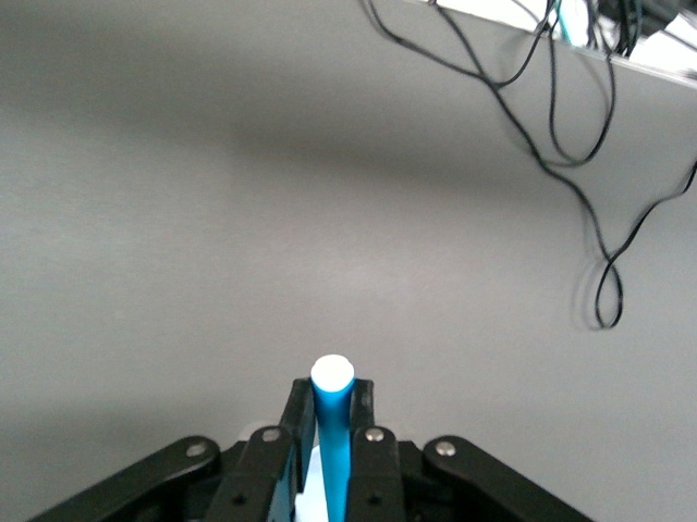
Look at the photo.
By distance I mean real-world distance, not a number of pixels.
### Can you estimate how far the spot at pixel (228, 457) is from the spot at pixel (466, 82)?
42.7 centimeters

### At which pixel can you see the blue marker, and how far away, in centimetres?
(333, 445), 15.6 centimeters

